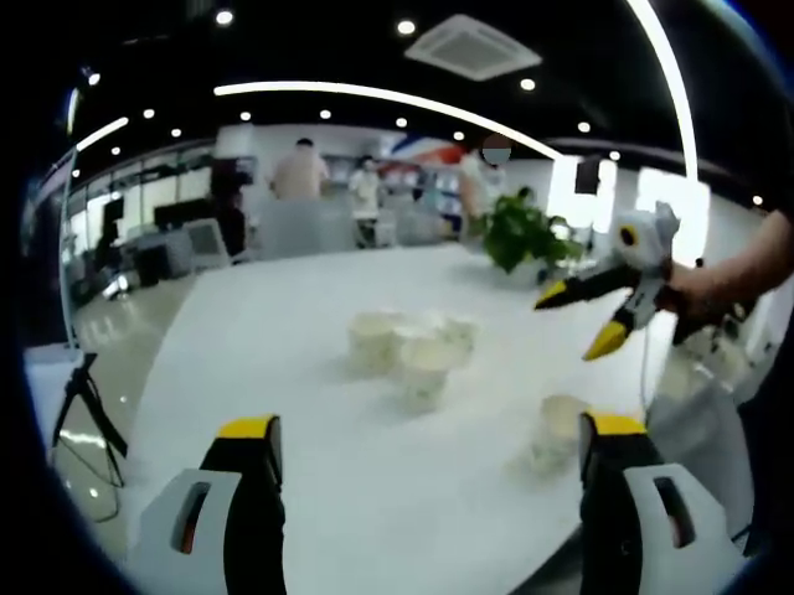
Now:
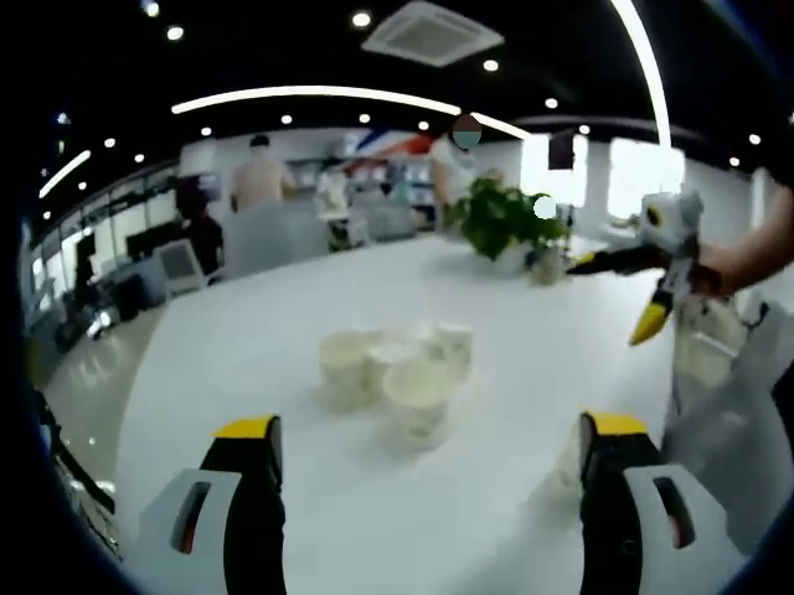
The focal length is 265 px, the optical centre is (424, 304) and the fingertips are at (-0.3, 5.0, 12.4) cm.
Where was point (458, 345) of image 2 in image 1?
[463, 335]
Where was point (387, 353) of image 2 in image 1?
[407, 331]
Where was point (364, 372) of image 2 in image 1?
[386, 342]
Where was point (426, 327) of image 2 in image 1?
[440, 318]
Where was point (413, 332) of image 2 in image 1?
[429, 320]
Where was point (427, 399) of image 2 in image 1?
[435, 365]
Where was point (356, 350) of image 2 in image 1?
[382, 326]
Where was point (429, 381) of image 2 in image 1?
[438, 355]
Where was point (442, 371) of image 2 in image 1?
[449, 351]
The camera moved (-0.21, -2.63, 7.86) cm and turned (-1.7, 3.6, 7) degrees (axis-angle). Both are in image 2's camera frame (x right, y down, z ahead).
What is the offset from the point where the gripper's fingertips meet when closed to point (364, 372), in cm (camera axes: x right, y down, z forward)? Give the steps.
Same point in image 1: (386, 342)
Lens distortion: small
Without the rotation = (386, 342) rotated by (1.7, -3.6, -7) degrees = (374, 340)
Disparity in y = 340 - 372 = -32 px
Pixels from centre = 340 - 304 = 36 px
Depth = (focal length × move down - pixels from centre × move ahead) / disparity = (265 × (-2.63) - 36 × 7.86) / (-32) = (-696.95 - 282.96) / (-32) = -979.91 / (-32) = 30.6 cm
Right of the camera ≈ -7.3 cm
Down from the camera ≈ 8.2 cm
Offset = (right, down, depth) - fingertips = (-7.3, 8.2, 30.6) - (-0.3, 5.0, 12.4) = (-7.0, 3.2, 18.2) cm
Between the fingers? no
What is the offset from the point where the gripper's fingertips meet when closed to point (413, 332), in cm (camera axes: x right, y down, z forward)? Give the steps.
Same point in image 1: (429, 320)
Lens distortion: small
Without the rotation = (429, 320) rotated by (1.7, -3.6, -7) degrees = (414, 312)
Disparity in y = 312 - 332 = -20 px
Pixels from centre = 312 - 304 = 8 px
Depth = (focal length × move down - pixels from centre × move ahead) / disparity = (265 × (-2.63) - 8 × 7.86) / (-20) = (-696.95 - 62.88) / (-20) = -759.83 / (-20) = 38.0 cm
Right of the camera = (x - centre x) × depth / focal length = (413 - 424) × 38.0 / 265 = -1.6 cm
Down from the camera = (y - centre y) × depth / focal length = (332 - 304) × 38.0 / 265 = 4.0 cm
Offset = (right, down, depth) - fingertips = (-1.6, 4.0, 38.0) - (-0.3, 5.0, 12.4) = (-1.3, -1.0, 25.6) cm
Between the fingers? no
